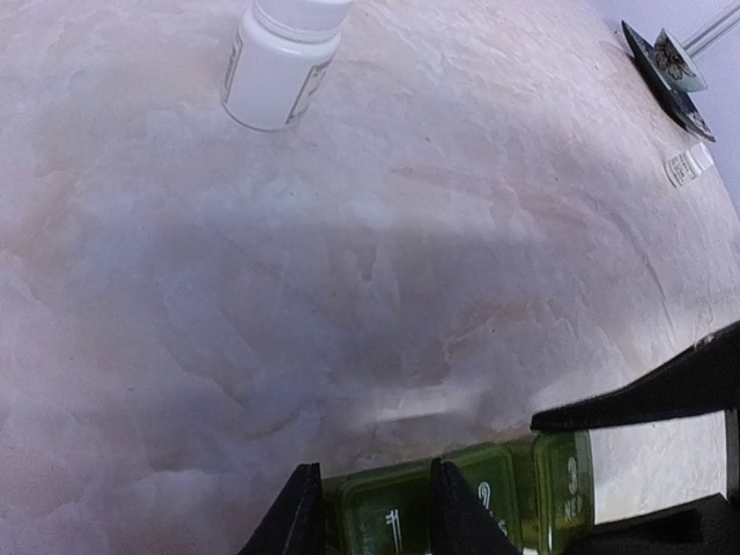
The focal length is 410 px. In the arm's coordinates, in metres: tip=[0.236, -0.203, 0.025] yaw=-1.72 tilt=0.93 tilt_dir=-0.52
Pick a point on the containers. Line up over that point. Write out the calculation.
Containers: at (393, 513)
Where the gripper would land: (376, 480)
Offset right in the picture ≈ 0.001 m
Offset up in the picture ≈ -0.008 m
Picture right, in the arm's axes = (cos(yaw), sin(yaw)) = (cos(-1.72), sin(-1.72)) = (-0.149, -0.989)
Picture up, in the arm's axes = (-sin(yaw), cos(yaw)) = (0.989, -0.149)
Move = offset right × picture right + offset up × picture up = 0.001 × (-0.149, -0.989) + (-0.008) × (0.989, -0.149) = (-0.008, 0.000) m
Goal = tip + move = (0.236, -0.203) + (-0.008, 0.000) = (0.228, -0.203) m
Distance to move = √((-0.008)² + 0.000²) = 0.008 m
Already lined up (within 0.02 m)? 0.008 < 0.02, so yes
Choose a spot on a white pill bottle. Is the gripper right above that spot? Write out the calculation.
White pill bottle: at (283, 64)
Where the gripper would land: (376, 480)
Offset right in the picture ≈ -0.035 m
Offset up in the picture ≈ 0.114 m
Picture right, in the arm's axes = (cos(yaw), sin(yaw)) = (cos(-1.72), sin(-1.72)) = (-0.149, -0.989)
Picture up, in the arm's axes = (-sin(yaw), cos(yaw)) = (0.989, -0.149)
Move = offset right × picture right + offset up × picture up = -0.035 × (-0.149, -0.989) + 0.114 × (0.989, -0.149) = (0.118, 0.018) m
Goal = tip + move = (0.236, -0.203) + (0.118, 0.018) = (0.354, -0.185) m
Distance to move = √(0.118² + 0.018²) = 0.119 m
Lined up (within 0.02 m)? 0.119 ≥ 0.02, so no
